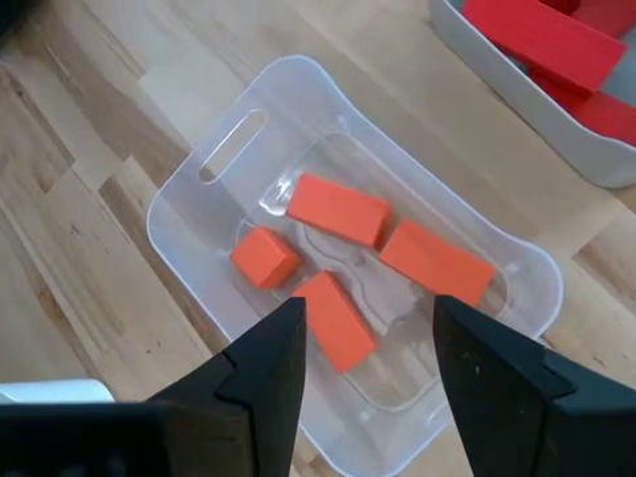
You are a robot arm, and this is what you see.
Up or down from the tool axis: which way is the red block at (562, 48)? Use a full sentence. To aim directly at the red block at (562, 48), the end effector must shift, in its own frame, up.
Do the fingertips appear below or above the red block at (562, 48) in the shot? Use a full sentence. The fingertips appear below the red block at (562, 48) in the shot.
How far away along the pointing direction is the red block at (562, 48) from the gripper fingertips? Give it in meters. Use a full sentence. Depth-wise, along the approach, the red block at (562, 48) lies in front of the fingers by 0.17 m.
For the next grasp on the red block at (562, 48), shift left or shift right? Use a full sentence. Aligning the TCP with the red block at (562, 48) requires a shift to the right.
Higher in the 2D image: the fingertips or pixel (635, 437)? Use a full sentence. In the 2D image, the fingertips appear higher than pixel (635, 437).
